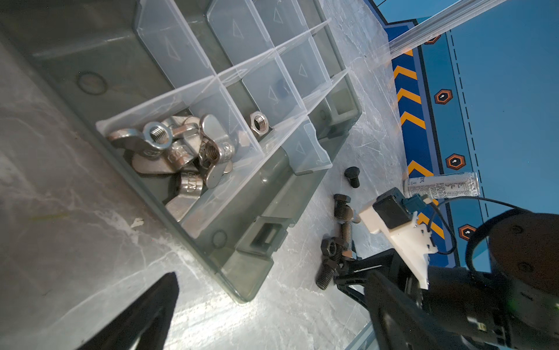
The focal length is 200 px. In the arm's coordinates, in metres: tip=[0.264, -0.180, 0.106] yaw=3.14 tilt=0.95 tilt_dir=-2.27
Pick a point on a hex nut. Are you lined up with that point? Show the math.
Hex nut: pixel (259, 122)
Where the gripper would land, going straight down: (194, 257)
Offset right in the image ≈ 0.056 m
Offset up in the image ≈ 0.123 m
Image right, in the arm's axes = (cos(yaw), sin(yaw)) = (cos(3.14), sin(3.14)) = (-1.000, 0.002)
Image up, in the arm's axes = (-sin(yaw), cos(yaw)) = (-0.002, -1.000)
Move = offset right × image right + offset up × image up = 0.056 × (-1.000, 0.002) + 0.123 × (-0.002, -1.000) = (-0.056, -0.123) m
New position = tip + move = (0.264, -0.180) + (-0.056, -0.123) = (0.208, -0.303) m
Distance to move = √((-0.056)² + (-0.123)²) = 0.135 m
Lined up (within 0.02 m)? 0.135 ≥ 0.02, so no
